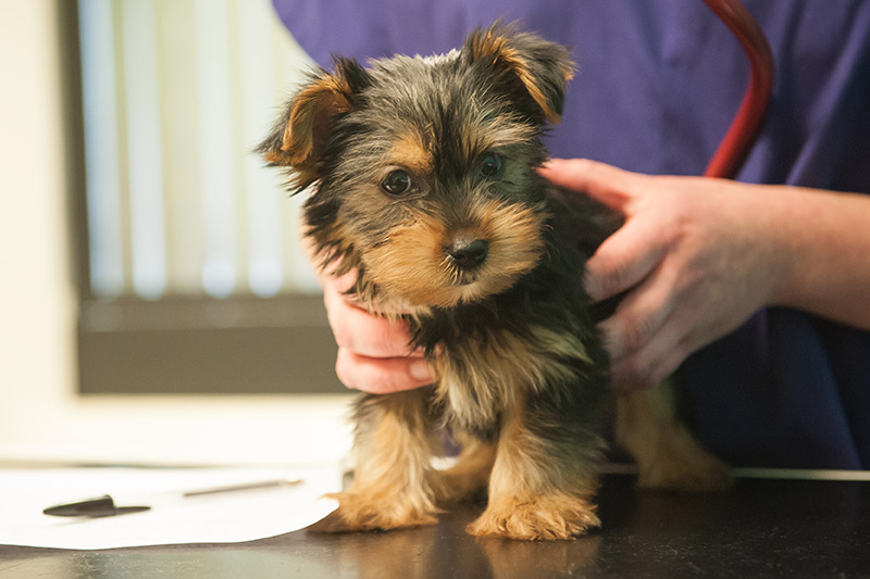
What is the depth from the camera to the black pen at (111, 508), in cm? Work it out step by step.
Edge pixels: (42, 512), (303, 482)
True size across the line of sight ≈ 11.3 cm
Size in the image = sqrt((303 - 42)^2 + (512 - 482)^2) = 263 px
Focal length ≈ 1790 px
Depth = focal length * true size / size in the image = 1790 * 11.3 / 263 = 76.9 cm
